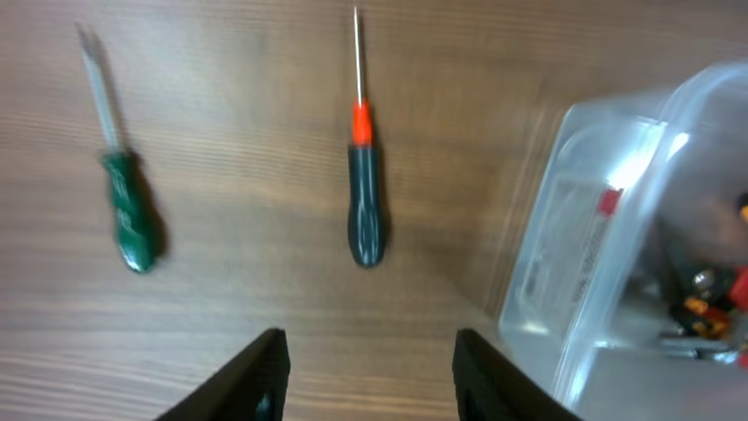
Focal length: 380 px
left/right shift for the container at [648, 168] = Right: 180 mm.
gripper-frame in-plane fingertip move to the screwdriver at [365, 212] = Left: 5 mm; down: 28 mm.
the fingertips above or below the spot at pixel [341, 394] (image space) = Above.
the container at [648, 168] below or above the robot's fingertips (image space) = Above.
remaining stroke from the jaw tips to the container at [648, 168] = 164 mm.
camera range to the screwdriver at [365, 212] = 228 mm.
